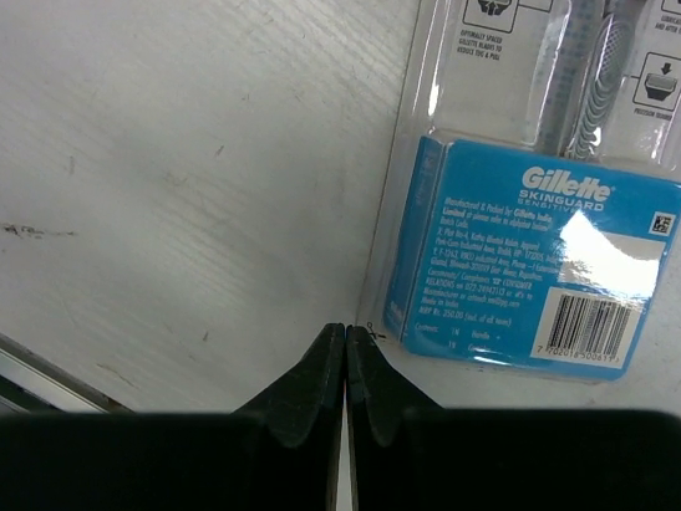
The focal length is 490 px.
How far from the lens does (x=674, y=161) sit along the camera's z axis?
17.0 cm

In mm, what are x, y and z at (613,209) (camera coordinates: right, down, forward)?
(83, -14, 148)

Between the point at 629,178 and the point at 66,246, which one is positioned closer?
the point at 629,178

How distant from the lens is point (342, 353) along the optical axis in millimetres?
123

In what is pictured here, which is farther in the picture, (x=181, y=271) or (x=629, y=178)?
(x=181, y=271)

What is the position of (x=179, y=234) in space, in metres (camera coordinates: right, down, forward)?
(-0.055, -0.007, 0.169)

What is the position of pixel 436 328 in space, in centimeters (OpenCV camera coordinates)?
(3.1, 2.3, 15.6)

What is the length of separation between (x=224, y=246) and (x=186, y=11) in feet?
0.245

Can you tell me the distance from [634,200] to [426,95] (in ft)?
0.238

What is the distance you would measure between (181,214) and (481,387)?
0.129m

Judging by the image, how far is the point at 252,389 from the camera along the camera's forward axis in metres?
0.186

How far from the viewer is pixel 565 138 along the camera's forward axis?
166mm

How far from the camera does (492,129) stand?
165mm

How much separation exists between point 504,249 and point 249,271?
0.086 meters

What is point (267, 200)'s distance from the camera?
0.167 metres

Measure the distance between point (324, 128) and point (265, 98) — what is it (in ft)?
0.069

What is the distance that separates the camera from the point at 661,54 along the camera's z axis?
0.527 ft

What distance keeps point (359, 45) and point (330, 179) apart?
0.043 m

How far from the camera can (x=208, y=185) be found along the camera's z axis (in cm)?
16.5

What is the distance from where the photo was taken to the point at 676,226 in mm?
151
